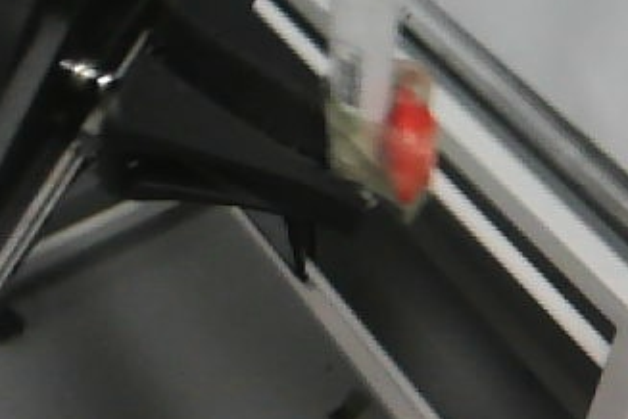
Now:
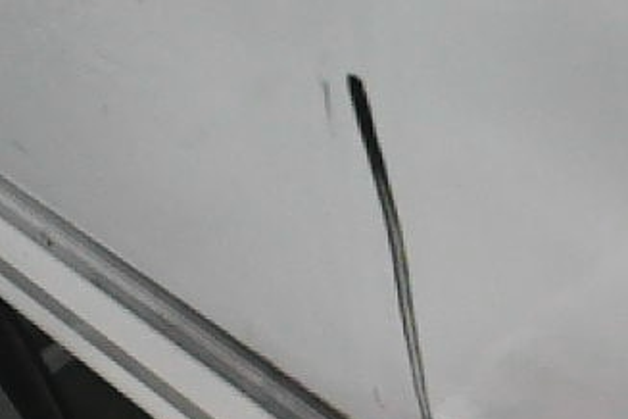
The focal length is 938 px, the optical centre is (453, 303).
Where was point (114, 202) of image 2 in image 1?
out of view
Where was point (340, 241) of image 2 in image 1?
out of view
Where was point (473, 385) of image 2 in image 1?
out of view
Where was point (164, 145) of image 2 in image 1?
out of view
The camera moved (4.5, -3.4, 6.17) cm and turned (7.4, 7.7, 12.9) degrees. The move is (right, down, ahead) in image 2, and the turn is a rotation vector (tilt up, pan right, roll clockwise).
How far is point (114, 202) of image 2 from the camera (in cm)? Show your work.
Match in image 1: out of view, so can't triangulate
Estimated depth ≈ 26.6 cm
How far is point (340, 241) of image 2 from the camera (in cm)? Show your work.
Match in image 1: out of view, so can't triangulate
Estimated depth ≈ 19.7 cm
